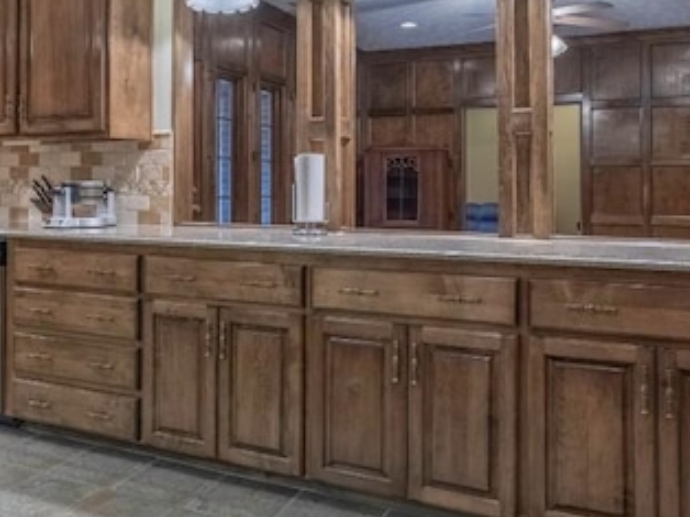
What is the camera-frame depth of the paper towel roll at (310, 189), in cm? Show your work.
Opposite edges: (310, 152), (309, 227)
Real size across the line of sight ≈ 31.3 cm
Apparent size = √((310 - 309)² + (227 - 152)²) = 75 px
Focal length ≈ 680 px
Distance from the camera = focal length × real size / apparent size = 680 × 31.3 / 75 = 283.8 cm
